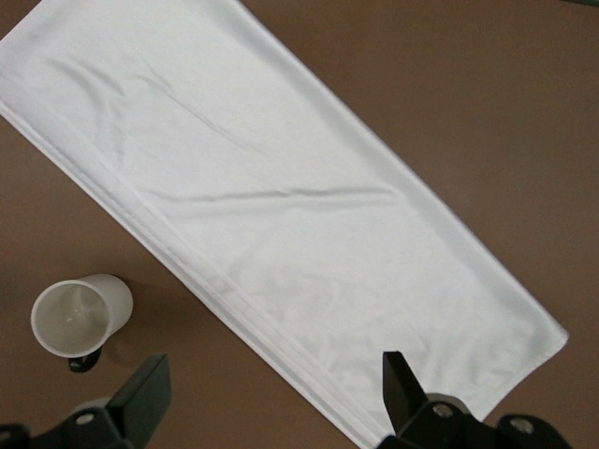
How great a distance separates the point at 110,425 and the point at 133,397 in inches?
0.62

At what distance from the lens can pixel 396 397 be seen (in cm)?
12.8

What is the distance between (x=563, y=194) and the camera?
1.611 feet

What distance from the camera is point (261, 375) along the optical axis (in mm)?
484

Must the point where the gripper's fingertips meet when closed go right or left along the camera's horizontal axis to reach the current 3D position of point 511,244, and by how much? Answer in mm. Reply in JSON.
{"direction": "right", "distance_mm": 297}

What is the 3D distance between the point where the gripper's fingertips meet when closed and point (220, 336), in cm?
34.2

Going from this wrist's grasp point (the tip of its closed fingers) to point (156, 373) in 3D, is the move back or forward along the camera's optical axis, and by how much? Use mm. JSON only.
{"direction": "back", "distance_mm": 29}

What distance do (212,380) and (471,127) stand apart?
0.484 metres

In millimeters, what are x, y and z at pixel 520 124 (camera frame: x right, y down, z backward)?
(295, -136, -483)

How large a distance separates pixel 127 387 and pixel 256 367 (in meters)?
0.388

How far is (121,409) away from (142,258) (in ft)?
1.276

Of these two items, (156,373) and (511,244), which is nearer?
(156,373)

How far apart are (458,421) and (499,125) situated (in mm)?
481

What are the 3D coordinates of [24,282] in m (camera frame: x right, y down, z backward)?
(-0.358, 0.072, -0.463)

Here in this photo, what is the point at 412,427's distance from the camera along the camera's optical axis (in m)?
0.096

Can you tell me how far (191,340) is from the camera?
479 mm

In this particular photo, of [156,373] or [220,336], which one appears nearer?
[156,373]

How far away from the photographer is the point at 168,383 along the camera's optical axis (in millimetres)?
148

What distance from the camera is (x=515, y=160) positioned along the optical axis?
48.6cm

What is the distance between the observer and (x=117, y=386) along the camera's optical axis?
47.6 centimetres

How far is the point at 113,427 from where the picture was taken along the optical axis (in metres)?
0.100

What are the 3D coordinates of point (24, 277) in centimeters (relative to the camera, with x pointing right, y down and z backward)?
(-35.7, 6.6, -46.3)

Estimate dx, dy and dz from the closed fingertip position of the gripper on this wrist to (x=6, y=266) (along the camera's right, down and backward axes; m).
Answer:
(-0.369, -0.008, -0.297)

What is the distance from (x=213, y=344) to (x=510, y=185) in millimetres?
453
